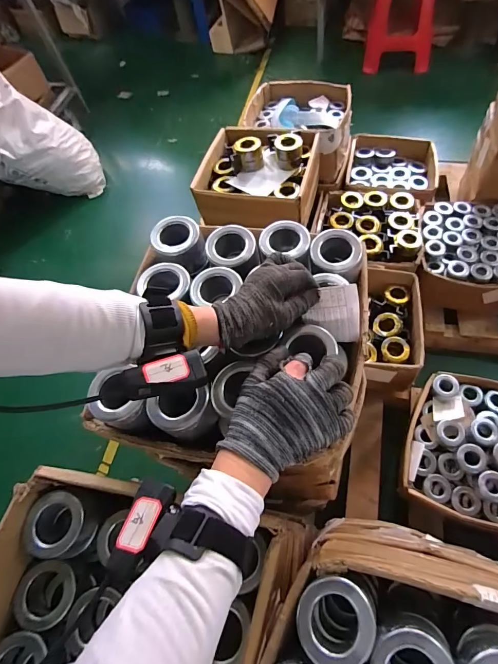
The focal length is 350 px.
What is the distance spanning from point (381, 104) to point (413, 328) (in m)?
1.80

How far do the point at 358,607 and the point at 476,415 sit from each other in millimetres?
695

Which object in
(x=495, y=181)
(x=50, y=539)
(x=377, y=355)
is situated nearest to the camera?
(x=50, y=539)

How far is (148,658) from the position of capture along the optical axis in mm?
207

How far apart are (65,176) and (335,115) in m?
1.31

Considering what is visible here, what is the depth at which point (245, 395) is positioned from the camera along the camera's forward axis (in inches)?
13.78

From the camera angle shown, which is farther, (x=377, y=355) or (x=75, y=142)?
(x=75, y=142)

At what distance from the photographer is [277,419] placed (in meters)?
0.32

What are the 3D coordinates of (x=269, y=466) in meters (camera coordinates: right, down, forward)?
(0.022, 0.123, 0.321)

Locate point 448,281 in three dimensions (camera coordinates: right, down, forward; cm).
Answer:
(63.0, -15.8, 103.3)

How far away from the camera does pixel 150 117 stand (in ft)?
7.63

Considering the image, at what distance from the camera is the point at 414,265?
3.394ft

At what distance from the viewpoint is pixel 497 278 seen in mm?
963

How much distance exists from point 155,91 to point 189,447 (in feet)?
8.58

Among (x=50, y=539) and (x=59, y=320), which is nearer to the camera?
(x=59, y=320)

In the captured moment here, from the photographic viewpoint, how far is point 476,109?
179.1cm

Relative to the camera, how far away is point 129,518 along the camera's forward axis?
297mm

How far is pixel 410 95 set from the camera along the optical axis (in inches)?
80.24

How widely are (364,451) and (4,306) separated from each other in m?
0.95

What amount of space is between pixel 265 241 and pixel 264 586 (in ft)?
1.33

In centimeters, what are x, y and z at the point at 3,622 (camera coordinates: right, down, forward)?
(-27.2, 33.0, 43.9)

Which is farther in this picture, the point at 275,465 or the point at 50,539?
the point at 50,539

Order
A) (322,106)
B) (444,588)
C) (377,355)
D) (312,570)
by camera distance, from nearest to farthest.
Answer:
(444,588) < (312,570) < (377,355) < (322,106)
